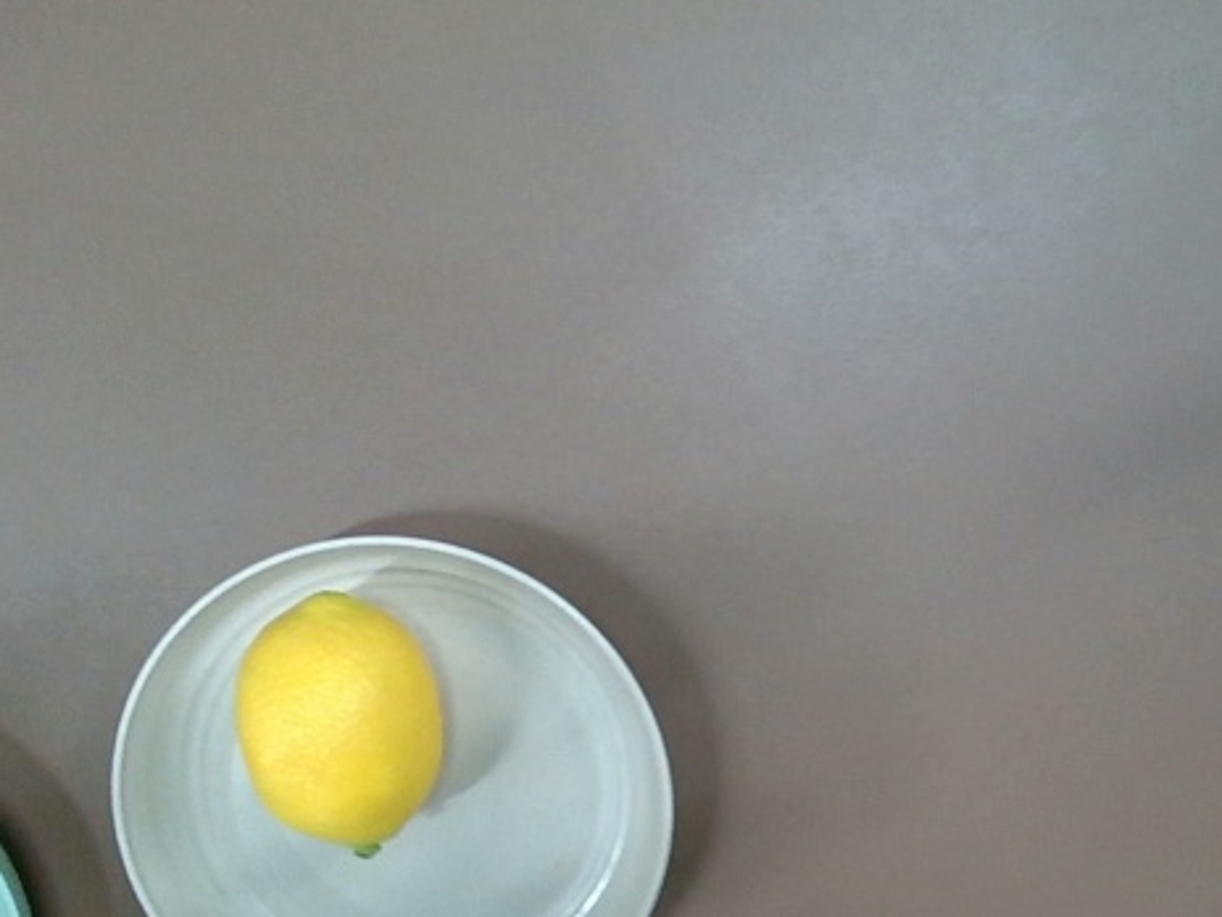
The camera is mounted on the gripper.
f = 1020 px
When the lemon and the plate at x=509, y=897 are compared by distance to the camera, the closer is the lemon.
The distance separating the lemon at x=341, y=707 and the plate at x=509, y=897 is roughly 11.1 centimetres.
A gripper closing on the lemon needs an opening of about 7.6 centimetres.
